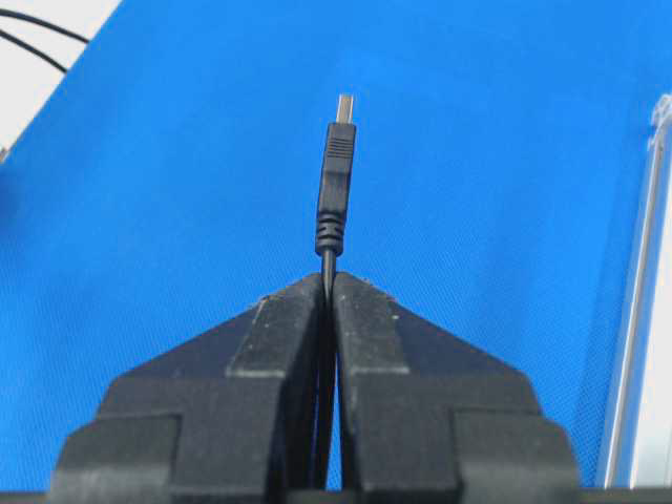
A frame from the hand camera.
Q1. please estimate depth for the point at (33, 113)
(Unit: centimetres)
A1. 29.9cm.

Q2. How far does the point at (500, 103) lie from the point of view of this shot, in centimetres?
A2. 29.5cm.

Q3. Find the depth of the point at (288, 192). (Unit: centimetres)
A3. 27.1cm.

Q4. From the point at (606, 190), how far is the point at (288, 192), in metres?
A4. 0.128m.

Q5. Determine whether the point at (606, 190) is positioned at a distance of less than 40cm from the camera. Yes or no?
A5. Yes.

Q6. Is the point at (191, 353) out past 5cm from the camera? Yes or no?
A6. Yes.

